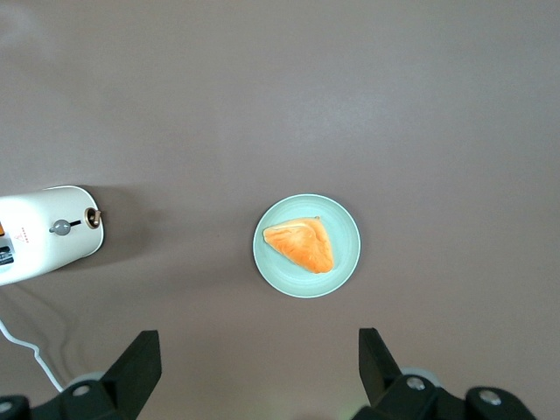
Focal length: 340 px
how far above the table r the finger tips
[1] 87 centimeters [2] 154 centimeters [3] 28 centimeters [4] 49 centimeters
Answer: [4] 49 centimeters
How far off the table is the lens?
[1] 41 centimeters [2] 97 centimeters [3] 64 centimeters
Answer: [3] 64 centimeters
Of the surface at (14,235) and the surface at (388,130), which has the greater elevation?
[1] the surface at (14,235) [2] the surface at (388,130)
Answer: [1] the surface at (14,235)
